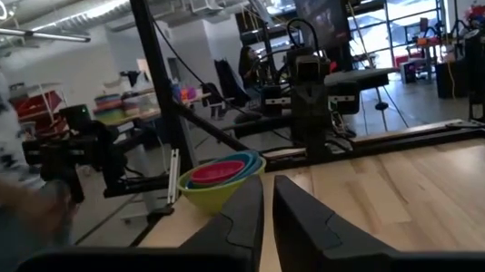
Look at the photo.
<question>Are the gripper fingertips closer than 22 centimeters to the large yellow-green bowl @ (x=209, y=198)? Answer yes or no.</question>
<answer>No</answer>
